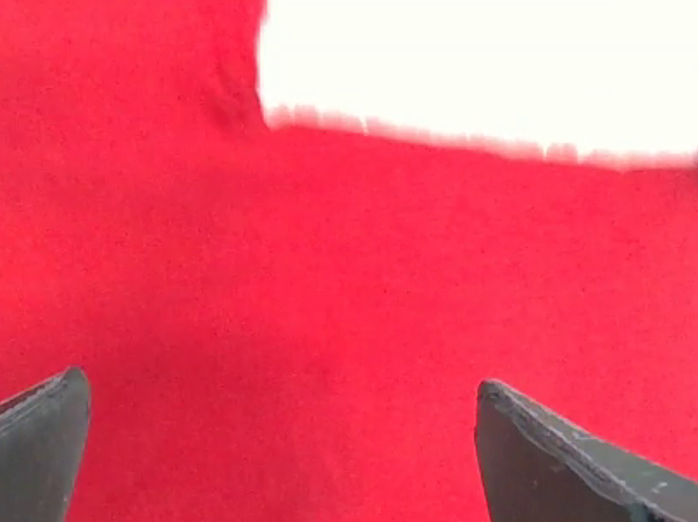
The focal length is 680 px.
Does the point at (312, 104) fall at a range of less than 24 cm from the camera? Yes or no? no
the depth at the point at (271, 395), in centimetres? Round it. 34 cm
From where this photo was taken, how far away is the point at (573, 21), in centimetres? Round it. 48 cm
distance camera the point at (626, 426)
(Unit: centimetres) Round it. 47 cm
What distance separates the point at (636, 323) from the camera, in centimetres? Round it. 48 cm
